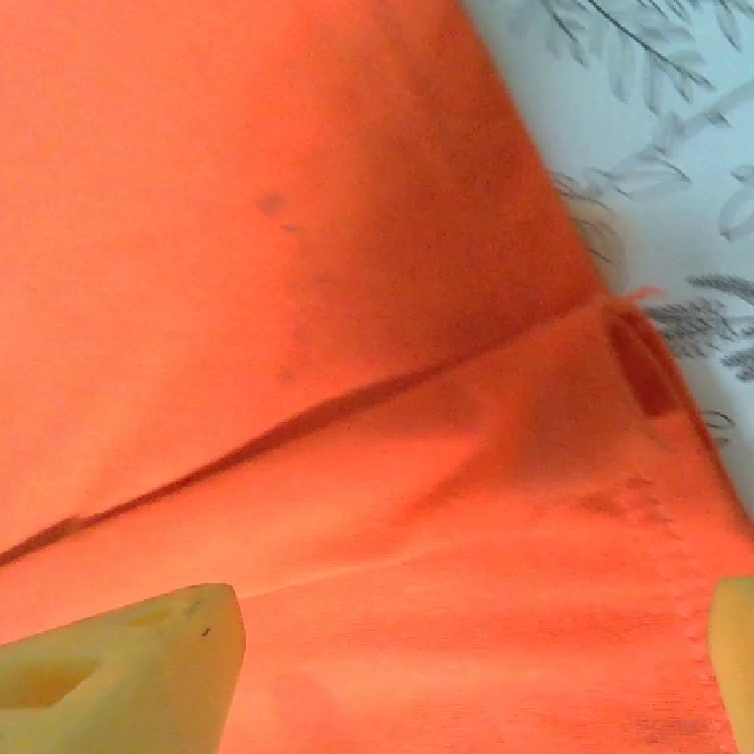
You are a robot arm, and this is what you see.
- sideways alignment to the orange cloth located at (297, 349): 3.8 cm to the left
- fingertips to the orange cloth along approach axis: 5.8 cm
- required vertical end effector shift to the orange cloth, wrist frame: 1.8 cm up
